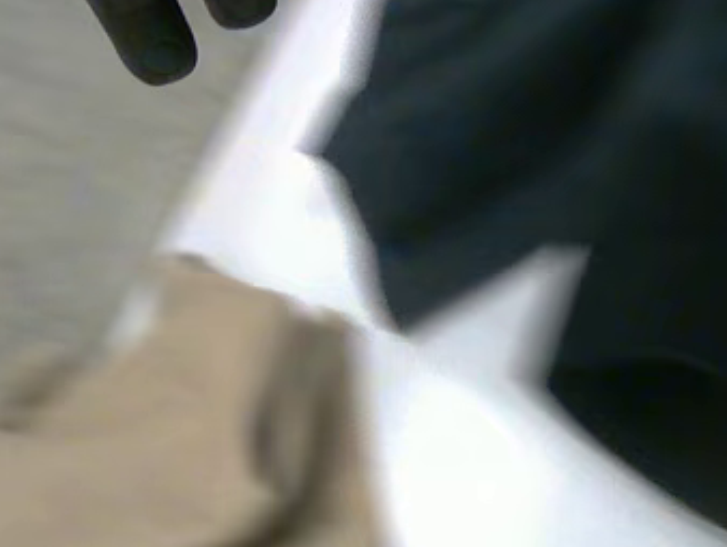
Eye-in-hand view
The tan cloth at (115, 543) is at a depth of 32 cm.
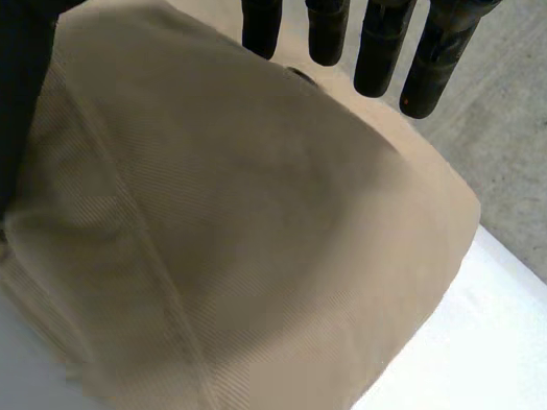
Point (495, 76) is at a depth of 60 cm.
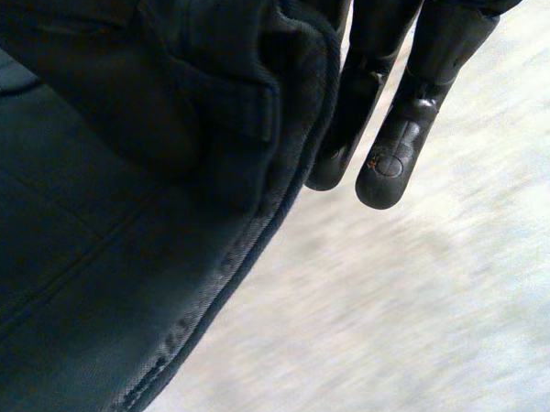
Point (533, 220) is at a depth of 57 cm.
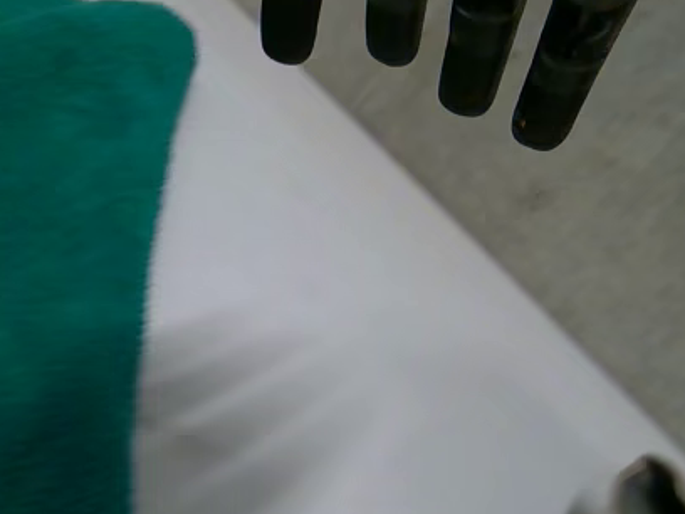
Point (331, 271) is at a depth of 43 cm.
